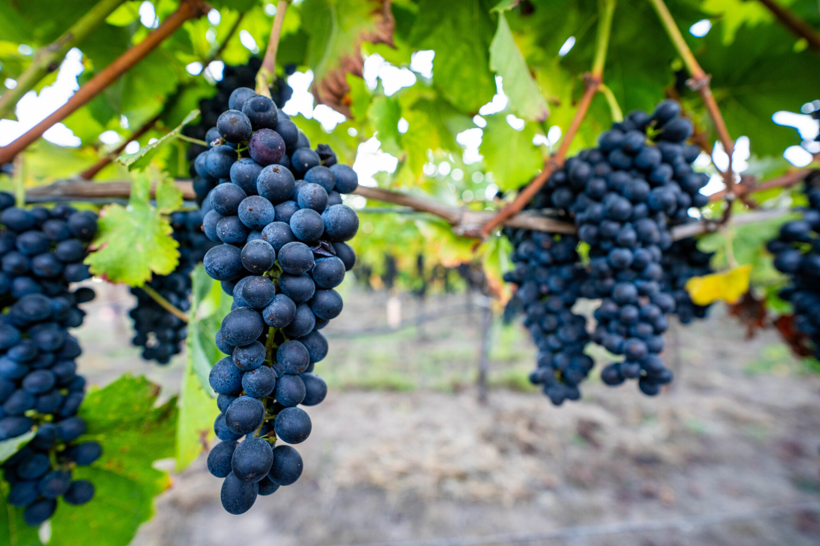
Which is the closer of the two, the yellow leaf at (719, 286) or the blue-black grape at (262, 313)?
The blue-black grape.

